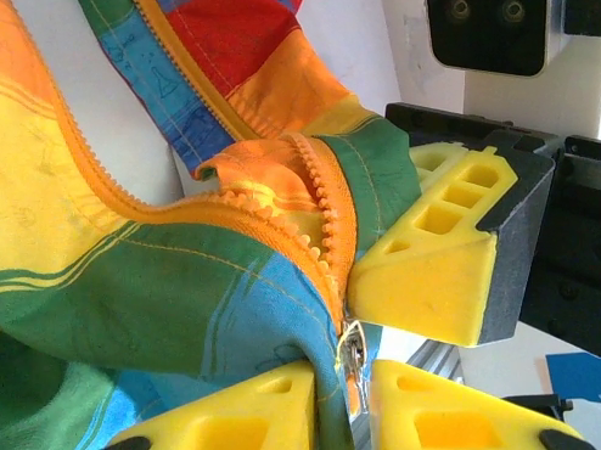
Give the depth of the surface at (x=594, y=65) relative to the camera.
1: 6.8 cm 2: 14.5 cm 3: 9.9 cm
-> 2: 14.5 cm
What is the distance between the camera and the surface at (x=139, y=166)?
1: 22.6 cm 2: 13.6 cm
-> 1: 22.6 cm
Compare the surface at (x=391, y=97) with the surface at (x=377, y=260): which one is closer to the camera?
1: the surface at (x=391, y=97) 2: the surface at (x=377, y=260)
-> 2: the surface at (x=377, y=260)
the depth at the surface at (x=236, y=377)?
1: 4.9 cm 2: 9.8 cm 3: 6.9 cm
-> 2: 9.8 cm
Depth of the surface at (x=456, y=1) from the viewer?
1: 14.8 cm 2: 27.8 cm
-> 1: 14.8 cm
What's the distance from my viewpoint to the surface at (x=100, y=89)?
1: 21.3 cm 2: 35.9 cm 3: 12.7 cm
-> 1: 21.3 cm
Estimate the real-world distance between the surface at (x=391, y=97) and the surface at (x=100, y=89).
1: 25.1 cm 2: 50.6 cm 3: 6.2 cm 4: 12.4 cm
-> 2: 50.6 cm
